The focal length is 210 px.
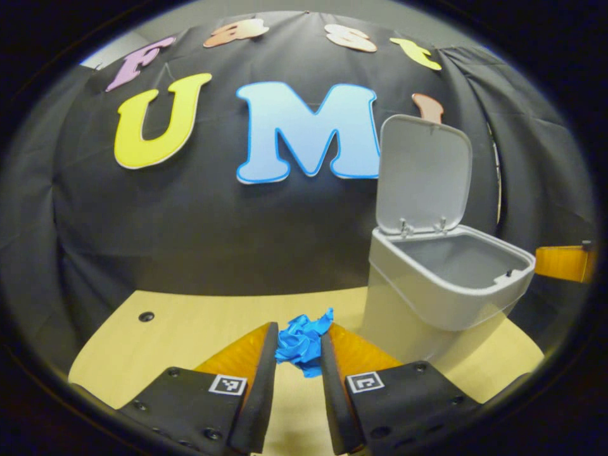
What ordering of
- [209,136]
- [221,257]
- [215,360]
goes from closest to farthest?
1. [215,360]
2. [209,136]
3. [221,257]

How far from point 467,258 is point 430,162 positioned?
256mm

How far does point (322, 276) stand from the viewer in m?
0.63

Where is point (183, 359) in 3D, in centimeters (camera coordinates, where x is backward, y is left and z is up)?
(-33.9, 30.1, -38.2)

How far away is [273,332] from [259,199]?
0.46 metres

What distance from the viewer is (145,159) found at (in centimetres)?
43.1

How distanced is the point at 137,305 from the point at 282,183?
2.415 ft

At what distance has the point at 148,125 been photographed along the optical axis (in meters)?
0.41

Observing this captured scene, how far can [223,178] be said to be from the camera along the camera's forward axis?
1.635 ft

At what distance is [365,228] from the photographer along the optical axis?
1.952 ft

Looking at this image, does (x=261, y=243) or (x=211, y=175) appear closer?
(x=211, y=175)

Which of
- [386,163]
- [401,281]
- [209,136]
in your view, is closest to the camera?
[401,281]

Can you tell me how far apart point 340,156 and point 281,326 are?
57.0 centimetres

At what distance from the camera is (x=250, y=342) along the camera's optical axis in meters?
0.10

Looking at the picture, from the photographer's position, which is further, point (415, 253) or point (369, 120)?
point (369, 120)

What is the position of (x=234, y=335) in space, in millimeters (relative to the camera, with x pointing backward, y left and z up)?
(-466, 192, -341)

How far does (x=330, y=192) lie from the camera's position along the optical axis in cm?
54.6

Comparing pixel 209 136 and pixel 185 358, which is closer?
pixel 185 358

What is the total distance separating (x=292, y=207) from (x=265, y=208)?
0.07 meters

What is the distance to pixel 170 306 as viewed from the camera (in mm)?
552

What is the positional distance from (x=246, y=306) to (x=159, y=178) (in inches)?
21.18

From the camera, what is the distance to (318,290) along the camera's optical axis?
2.135 feet

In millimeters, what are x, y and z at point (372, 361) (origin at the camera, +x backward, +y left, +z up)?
(-70, -32, -69)
